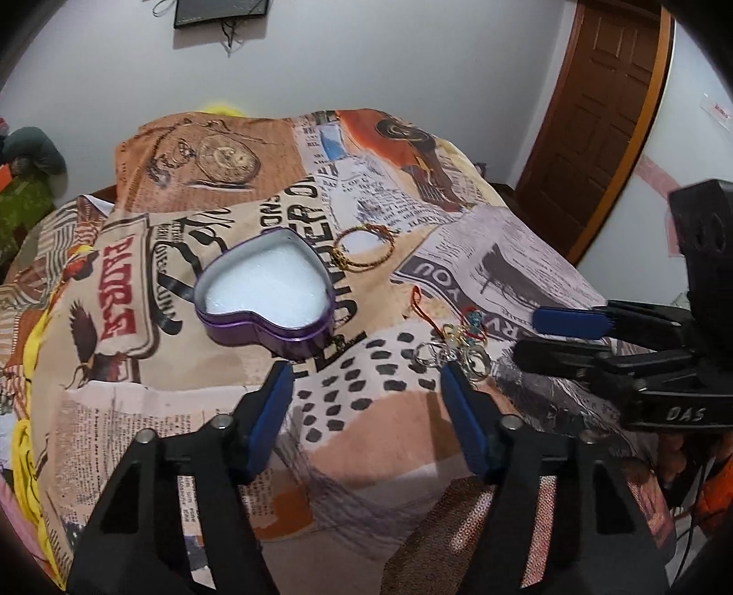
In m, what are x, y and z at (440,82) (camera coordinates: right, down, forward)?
(0.406, -1.187, 1.204)

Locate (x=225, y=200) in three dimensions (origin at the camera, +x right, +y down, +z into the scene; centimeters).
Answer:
(-22.7, -15.1, 39.2)

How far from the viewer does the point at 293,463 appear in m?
0.127

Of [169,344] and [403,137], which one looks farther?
[403,137]

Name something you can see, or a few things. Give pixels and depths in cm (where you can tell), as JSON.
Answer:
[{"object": "purple heart-shaped tin", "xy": [265, 293], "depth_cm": 19.0}, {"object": "printed cloth", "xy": [375, 425], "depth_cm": 12.6}, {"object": "gold bangle", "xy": [364, 250]}]

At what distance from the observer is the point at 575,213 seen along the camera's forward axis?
1.459 metres

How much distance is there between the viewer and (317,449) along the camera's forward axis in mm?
126

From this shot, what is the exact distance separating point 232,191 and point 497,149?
197.2cm

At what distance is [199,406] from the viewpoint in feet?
0.466

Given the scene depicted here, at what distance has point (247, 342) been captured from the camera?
0.183m

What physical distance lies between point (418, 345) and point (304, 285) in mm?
90

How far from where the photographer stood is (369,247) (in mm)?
263

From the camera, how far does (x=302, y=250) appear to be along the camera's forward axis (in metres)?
0.216

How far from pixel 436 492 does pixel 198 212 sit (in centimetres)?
44.2

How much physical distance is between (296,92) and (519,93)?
58.42 inches

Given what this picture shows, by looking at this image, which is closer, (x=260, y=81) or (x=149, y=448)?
(x=149, y=448)

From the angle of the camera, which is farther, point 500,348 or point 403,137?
point 403,137

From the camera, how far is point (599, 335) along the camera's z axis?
13.2 centimetres
